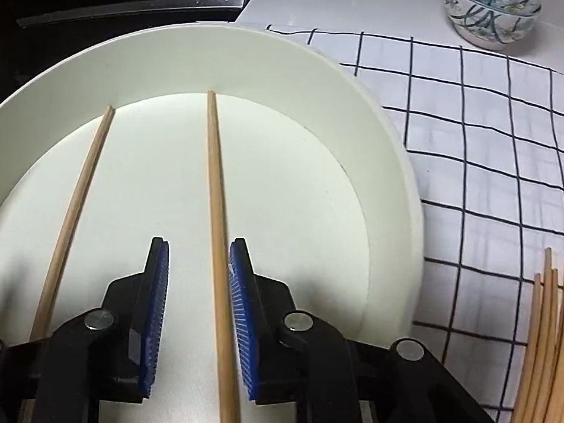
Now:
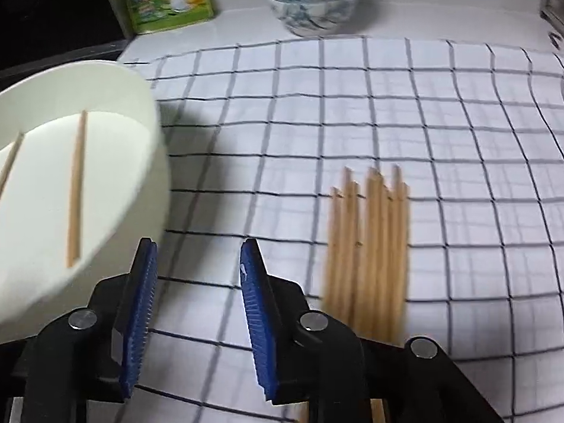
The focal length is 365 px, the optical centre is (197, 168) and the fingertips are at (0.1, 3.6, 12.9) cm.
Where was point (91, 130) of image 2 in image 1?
[227, 124]
